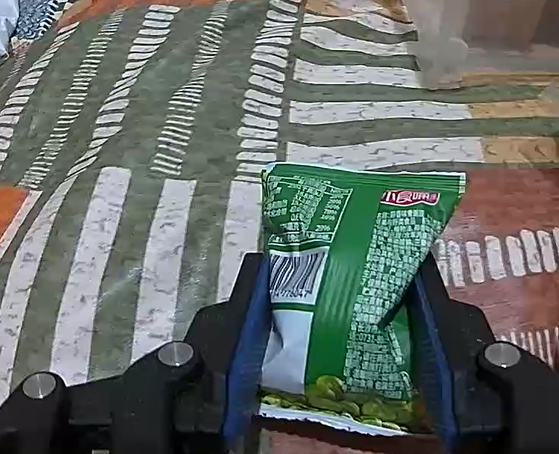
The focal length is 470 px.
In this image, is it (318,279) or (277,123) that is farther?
(277,123)

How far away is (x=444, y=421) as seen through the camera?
74 millimetres

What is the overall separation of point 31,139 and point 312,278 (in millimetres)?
157

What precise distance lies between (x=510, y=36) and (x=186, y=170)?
5.83 inches

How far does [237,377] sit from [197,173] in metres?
0.09

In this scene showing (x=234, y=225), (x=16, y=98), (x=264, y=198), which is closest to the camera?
(x=264, y=198)

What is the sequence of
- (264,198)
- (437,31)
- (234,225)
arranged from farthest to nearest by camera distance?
(437,31) > (234,225) > (264,198)

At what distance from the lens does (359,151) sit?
17.4 centimetres

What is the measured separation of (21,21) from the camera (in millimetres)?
493

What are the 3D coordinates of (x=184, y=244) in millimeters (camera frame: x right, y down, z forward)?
(-30, 6, 148)

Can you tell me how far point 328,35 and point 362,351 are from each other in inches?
6.60

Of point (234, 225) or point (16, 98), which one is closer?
point (234, 225)

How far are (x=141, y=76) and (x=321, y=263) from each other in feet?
0.46

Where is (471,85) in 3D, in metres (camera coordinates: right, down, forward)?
(0.086, -0.063, 0.191)

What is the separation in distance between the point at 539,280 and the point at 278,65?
141mm

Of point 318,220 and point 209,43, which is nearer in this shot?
point 318,220

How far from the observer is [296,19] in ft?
0.72

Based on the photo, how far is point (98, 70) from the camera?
0.690ft

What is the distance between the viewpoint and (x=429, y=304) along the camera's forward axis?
9.5 cm

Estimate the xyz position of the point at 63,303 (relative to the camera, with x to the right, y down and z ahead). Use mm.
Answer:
(-68, 26, 134)

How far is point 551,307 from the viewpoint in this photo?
12.9cm

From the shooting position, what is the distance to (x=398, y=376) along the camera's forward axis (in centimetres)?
9.9

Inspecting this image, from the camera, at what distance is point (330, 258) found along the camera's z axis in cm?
11.0
